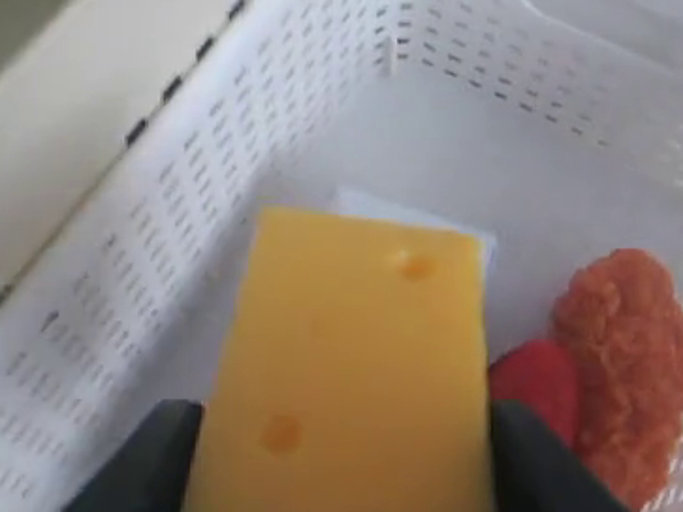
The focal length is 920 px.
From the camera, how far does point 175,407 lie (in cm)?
11.4

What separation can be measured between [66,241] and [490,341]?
0.422 feet

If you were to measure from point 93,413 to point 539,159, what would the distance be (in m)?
0.150

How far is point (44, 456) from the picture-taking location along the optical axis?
217 mm

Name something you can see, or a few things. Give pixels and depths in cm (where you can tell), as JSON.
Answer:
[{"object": "yellow cheese block", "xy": [350, 362], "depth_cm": 11.2}, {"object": "red sausage", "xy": [527, 392]}]

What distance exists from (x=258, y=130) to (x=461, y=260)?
0.123m

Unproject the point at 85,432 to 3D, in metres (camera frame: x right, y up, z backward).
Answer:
(-0.063, -0.043, -0.232)

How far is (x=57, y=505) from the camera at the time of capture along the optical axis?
239 millimetres

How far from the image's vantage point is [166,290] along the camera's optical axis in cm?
23.5

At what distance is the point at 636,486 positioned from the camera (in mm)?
225

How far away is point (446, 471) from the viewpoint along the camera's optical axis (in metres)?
0.103

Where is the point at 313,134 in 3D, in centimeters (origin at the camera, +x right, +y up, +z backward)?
(-0.9, 3.7, -28.0)

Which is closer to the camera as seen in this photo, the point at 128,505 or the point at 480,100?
the point at 128,505

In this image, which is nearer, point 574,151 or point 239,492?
point 239,492

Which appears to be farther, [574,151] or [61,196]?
[574,151]

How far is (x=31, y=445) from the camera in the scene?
0.677 ft

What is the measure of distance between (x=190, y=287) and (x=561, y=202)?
113 mm

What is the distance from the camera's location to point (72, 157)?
16.8 cm
